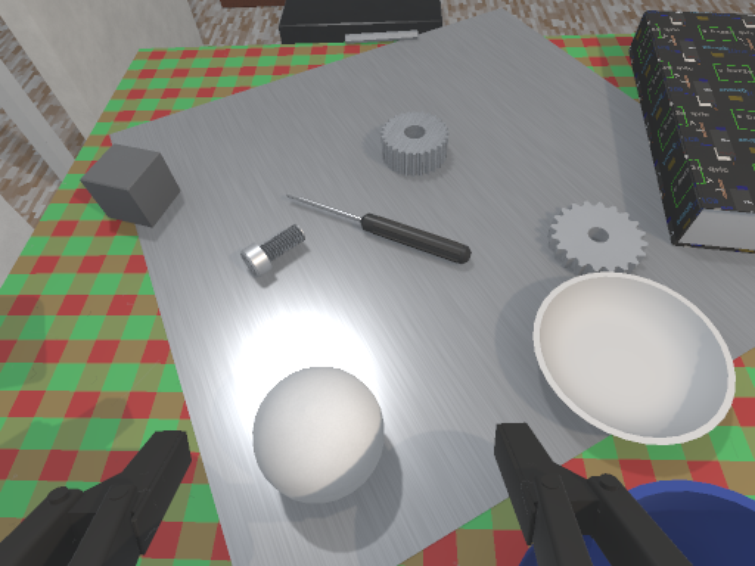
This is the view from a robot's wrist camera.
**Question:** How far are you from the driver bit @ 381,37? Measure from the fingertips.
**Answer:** 15 in

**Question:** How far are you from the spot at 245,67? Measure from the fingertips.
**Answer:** 14 in

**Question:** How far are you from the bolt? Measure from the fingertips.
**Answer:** 6 in

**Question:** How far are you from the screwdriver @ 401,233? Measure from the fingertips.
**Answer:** 6 in

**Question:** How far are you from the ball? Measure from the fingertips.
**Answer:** 1 in

